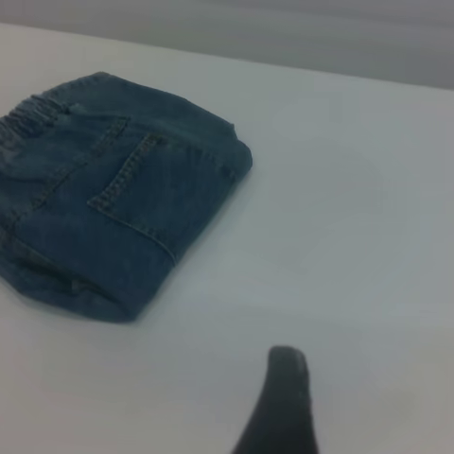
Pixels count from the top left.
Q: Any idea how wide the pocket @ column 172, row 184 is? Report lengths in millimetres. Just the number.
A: 103
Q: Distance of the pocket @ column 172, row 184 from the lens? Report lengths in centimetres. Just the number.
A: 55.6
